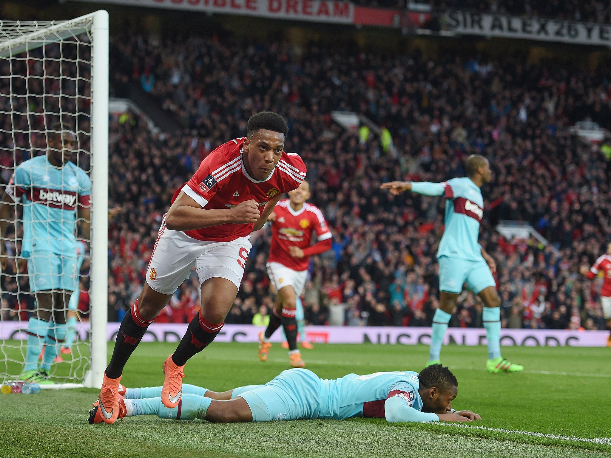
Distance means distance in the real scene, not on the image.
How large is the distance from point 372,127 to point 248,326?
12395 millimetres

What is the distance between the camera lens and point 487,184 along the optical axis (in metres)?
24.1

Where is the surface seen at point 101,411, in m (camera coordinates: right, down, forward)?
(-1.31, 1.17, 4.51)

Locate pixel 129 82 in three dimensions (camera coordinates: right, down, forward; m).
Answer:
(-5.88, -4.90, 23.52)

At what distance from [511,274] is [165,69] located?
13161 millimetres

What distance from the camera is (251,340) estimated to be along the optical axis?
645 inches

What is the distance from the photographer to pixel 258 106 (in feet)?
79.0

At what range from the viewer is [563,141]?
26.8m

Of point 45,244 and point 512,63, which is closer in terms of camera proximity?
point 45,244

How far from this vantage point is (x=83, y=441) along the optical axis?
3.86 m

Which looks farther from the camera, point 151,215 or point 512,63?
point 512,63

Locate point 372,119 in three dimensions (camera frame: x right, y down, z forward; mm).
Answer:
(2526, -4128, 26391)

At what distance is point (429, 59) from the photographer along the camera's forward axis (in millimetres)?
29609

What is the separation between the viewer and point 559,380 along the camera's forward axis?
8438 millimetres

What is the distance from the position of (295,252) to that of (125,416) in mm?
5181

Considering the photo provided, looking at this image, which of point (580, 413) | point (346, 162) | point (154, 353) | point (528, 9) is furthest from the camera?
point (528, 9)

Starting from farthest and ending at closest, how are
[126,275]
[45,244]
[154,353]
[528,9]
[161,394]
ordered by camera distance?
[528,9], [126,275], [154,353], [45,244], [161,394]

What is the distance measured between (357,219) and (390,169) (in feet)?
12.1

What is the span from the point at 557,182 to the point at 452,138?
157 inches

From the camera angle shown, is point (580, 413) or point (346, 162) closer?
point (580, 413)

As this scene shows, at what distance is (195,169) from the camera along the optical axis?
68.7 feet

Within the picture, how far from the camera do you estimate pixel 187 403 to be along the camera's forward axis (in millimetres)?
4602

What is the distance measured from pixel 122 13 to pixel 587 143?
18.8m
